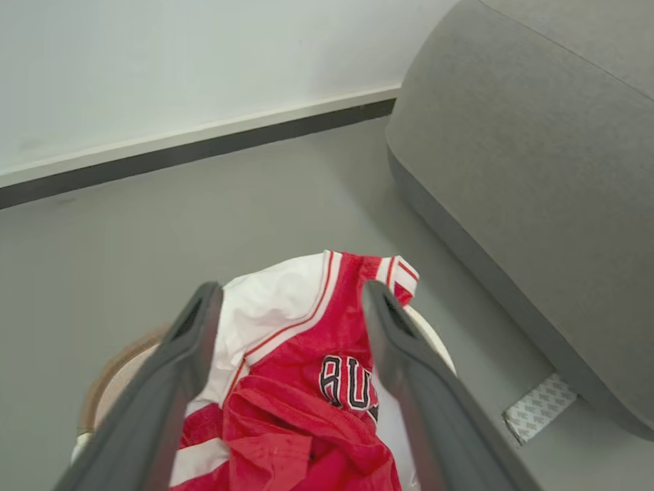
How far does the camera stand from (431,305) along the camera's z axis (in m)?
0.55

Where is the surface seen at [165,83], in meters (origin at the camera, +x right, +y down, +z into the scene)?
(-0.256, -0.258, 0.531)

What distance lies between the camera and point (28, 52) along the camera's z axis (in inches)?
16.00

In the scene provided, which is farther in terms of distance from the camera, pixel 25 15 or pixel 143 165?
pixel 143 165

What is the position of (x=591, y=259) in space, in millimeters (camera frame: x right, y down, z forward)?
(266, 14, 374)

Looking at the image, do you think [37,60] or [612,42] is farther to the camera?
[37,60]

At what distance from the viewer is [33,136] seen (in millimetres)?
473

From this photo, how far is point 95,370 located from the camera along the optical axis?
0.40 m

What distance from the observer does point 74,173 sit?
54.2 cm

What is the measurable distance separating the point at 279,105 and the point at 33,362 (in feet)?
1.92

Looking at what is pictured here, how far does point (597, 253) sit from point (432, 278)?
0.24 m

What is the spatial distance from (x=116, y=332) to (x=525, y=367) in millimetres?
578

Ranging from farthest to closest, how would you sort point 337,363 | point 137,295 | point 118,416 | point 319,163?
1. point 319,163
2. point 137,295
3. point 337,363
4. point 118,416

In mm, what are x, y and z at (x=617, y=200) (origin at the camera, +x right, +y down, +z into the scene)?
(267, -42, 346)

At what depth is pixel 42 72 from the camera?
16.92 inches

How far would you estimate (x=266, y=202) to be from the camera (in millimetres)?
625

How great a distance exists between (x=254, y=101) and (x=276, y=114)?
5.1 cm

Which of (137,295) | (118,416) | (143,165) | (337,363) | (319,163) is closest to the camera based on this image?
(118,416)

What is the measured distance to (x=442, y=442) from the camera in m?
0.06

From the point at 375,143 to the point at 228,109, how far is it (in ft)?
1.07

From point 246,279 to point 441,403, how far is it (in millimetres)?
287

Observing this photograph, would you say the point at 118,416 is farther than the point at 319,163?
No

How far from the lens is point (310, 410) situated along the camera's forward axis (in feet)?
0.98
